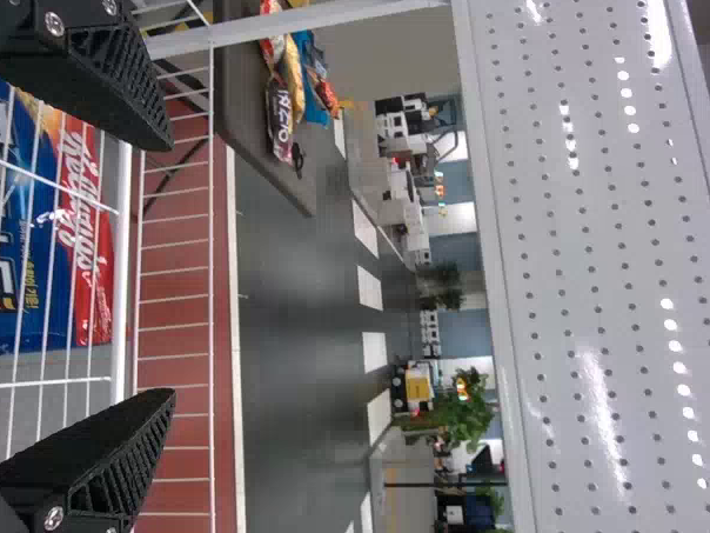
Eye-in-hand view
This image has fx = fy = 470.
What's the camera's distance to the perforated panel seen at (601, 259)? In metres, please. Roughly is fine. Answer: About 0.36 metres.
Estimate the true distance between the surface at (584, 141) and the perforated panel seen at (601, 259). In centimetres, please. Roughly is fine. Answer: Roughly 10 centimetres in a straight line.
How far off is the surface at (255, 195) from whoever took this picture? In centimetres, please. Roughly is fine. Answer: The depth is 334 centimetres.
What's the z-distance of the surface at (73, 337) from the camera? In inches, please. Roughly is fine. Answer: Estimated at 16 inches.
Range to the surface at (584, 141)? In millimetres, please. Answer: I'd estimate 377 millimetres.
